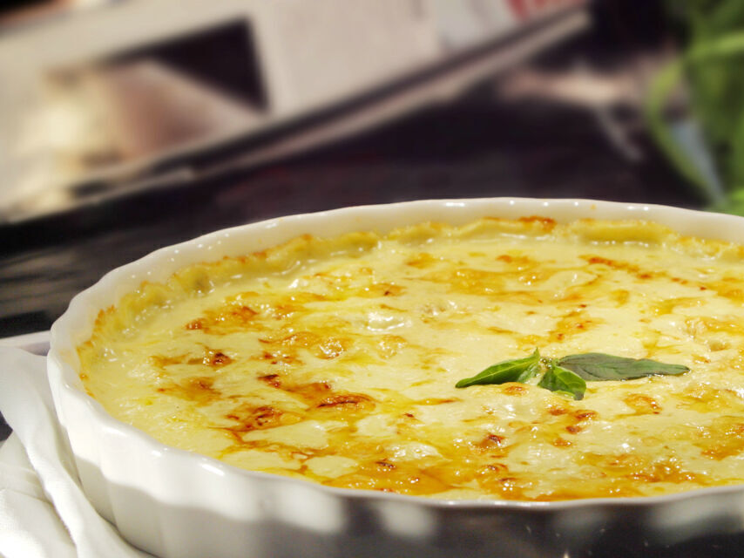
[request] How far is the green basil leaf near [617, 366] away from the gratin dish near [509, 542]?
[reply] Approximately 11.9 cm.
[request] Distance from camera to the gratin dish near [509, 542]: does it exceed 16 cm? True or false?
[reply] True.
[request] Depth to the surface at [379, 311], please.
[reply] Approximately 56.8 cm.
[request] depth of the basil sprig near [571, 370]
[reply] Approximately 51.1 cm.
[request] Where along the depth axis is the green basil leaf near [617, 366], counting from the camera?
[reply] Approximately 51.0 cm.
